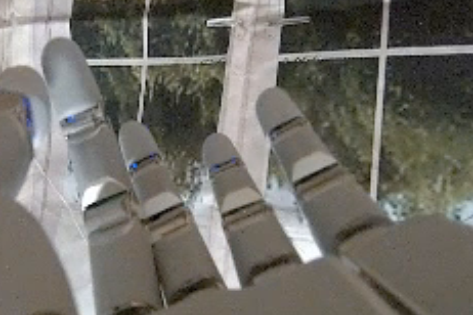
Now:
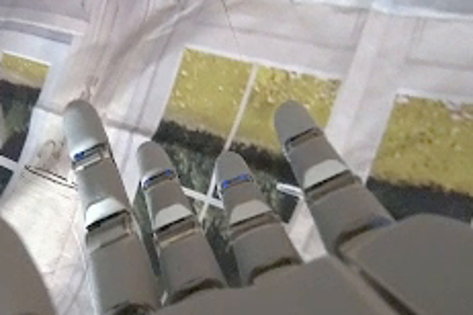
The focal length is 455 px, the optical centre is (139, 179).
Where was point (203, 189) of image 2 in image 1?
[138, 53]
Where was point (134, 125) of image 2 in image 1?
[47, 15]
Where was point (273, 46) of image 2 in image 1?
out of view
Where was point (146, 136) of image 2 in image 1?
[63, 21]
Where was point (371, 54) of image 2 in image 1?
out of view
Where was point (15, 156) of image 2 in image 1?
out of view
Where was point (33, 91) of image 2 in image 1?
out of view
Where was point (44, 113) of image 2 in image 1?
out of view
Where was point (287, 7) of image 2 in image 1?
out of view
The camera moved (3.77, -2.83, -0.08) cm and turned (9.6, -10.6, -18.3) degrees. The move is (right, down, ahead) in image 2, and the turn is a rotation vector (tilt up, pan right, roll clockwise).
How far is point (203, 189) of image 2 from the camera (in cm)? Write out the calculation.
Match in image 1: (138, 53)
Lens distortion: small, but non-square pixels can throw off triangulation
Estimated depth ≈ 41.9 cm
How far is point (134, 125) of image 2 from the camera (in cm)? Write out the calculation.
Match in image 1: (47, 15)
Lens distortion: small, but non-square pixels can throw off triangulation
Estimated depth ≈ 47.2 cm
